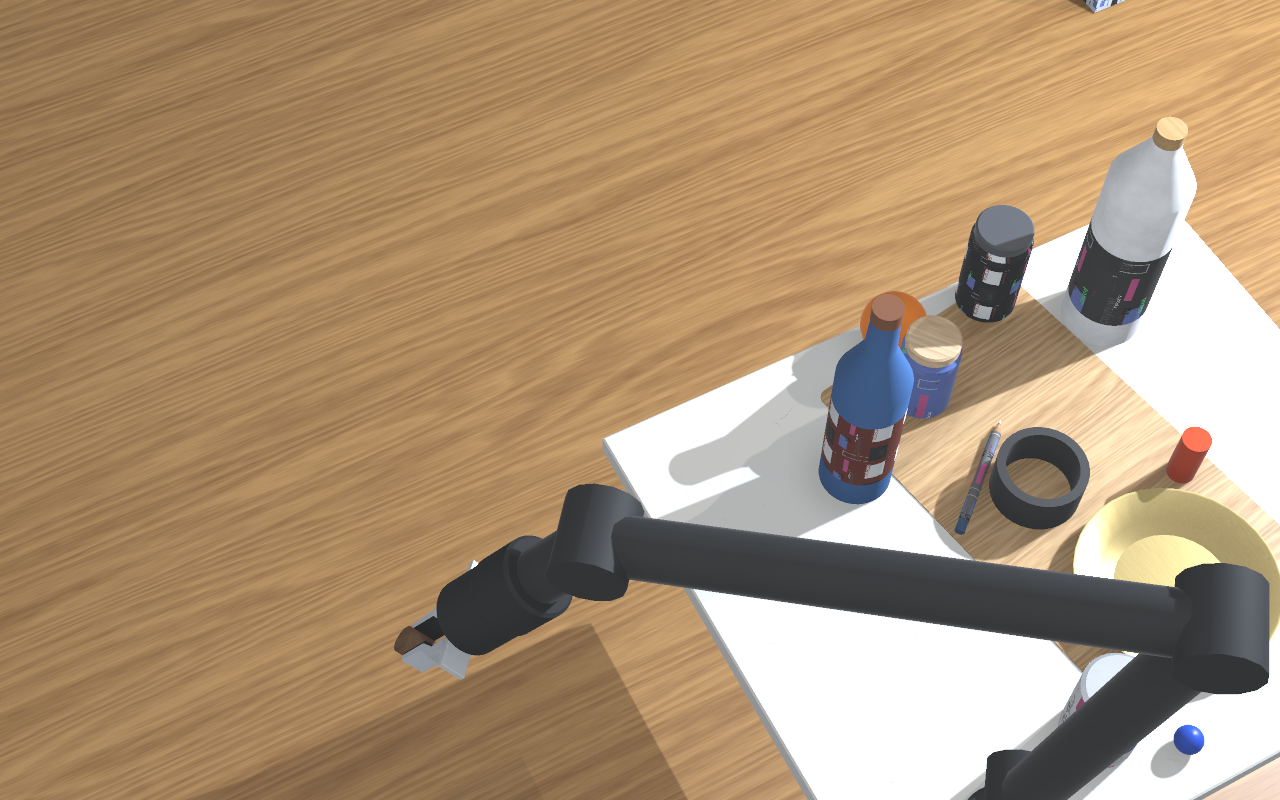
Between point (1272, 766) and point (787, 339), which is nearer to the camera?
point (1272, 766)

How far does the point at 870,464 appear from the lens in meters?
1.731

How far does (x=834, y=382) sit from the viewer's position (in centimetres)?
166.8

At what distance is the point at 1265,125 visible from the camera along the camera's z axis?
3.053 metres

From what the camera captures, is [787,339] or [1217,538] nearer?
[1217,538]

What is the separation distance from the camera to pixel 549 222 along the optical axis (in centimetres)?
294.1

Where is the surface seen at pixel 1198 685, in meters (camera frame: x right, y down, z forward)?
(0.385, 0.197, 1.190)

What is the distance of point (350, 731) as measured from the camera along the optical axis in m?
2.452

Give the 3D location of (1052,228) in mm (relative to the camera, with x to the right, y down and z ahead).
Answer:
(701, -292, 2931)

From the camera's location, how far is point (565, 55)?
10.325 ft

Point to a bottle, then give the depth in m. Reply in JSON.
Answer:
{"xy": [1130, 237], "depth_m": 1.747}

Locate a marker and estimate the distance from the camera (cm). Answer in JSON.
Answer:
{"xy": [978, 480], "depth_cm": 180.2}

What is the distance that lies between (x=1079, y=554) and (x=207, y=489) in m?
1.444

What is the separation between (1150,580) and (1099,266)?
0.330 metres

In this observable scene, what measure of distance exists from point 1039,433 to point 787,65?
1496mm

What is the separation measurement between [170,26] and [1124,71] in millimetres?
1749

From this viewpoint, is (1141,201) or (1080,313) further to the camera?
(1080,313)

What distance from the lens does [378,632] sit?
8.315ft

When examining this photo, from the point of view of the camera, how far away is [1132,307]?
1.847 meters
